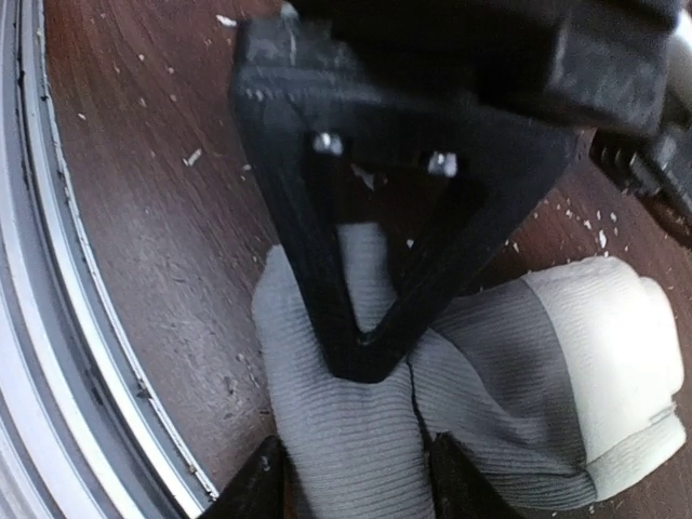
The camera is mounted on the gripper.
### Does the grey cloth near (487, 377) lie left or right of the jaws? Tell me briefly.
The grey cloth near (487, 377) lies to the gripper's right.

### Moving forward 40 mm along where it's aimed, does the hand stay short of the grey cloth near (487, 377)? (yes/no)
no

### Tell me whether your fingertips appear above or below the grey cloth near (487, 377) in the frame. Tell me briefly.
In the frame, the fingertips are below the grey cloth near (487, 377).

